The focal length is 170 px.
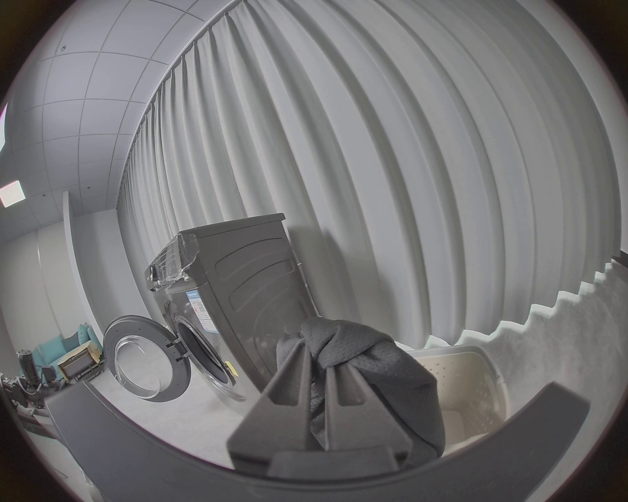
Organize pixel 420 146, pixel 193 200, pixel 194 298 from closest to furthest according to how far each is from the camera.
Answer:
1. pixel 194 298
2. pixel 420 146
3. pixel 193 200

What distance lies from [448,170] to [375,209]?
13.78 inches

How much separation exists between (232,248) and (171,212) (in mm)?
1314

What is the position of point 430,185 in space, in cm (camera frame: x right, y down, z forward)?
(43.3, -24.1, 53.2)

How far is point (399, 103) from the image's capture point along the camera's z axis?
472 millimetres

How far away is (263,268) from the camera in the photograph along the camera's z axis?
508mm

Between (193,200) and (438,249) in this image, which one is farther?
(193,200)

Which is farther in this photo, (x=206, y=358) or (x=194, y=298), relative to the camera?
(x=206, y=358)

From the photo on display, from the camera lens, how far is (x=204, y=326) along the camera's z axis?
359mm

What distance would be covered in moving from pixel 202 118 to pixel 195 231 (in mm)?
1104

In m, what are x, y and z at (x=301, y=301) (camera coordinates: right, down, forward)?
(-0.050, 0.197, 0.630)

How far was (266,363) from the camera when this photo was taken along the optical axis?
40.9 centimetres

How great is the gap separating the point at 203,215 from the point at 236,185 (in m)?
0.399

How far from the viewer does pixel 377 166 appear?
586mm

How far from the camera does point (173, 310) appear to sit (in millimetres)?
498

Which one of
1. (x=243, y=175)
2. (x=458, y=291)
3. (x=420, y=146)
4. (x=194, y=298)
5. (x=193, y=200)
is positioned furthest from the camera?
(x=193, y=200)

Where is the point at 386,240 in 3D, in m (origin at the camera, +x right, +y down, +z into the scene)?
(0.307, -0.043, 0.688)

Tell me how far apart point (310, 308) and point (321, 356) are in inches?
24.51

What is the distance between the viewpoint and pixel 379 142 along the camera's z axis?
56.9cm

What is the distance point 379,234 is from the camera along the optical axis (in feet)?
2.327

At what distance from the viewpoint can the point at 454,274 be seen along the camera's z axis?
1.848ft

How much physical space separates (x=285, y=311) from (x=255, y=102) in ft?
3.355

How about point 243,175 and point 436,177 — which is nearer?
point 436,177
